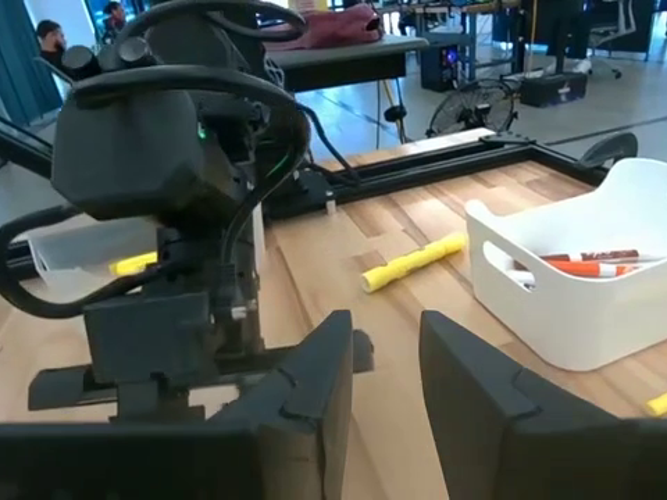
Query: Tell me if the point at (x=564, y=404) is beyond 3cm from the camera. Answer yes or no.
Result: Yes
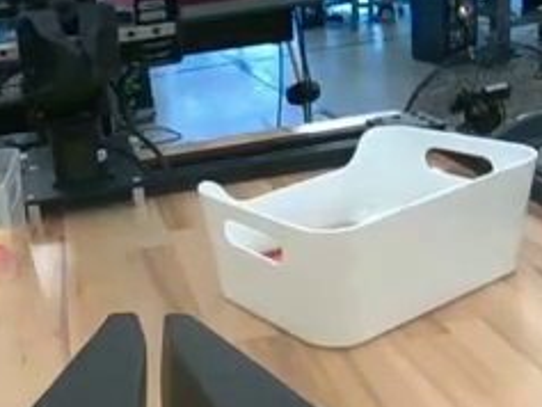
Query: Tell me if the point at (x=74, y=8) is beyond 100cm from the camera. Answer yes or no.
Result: No
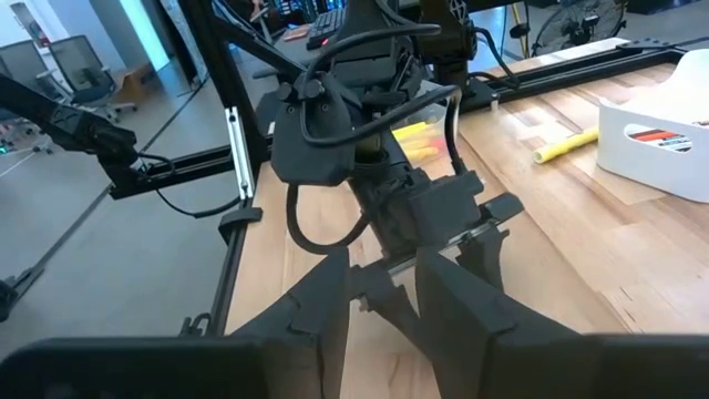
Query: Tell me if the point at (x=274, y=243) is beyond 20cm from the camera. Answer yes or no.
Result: Yes
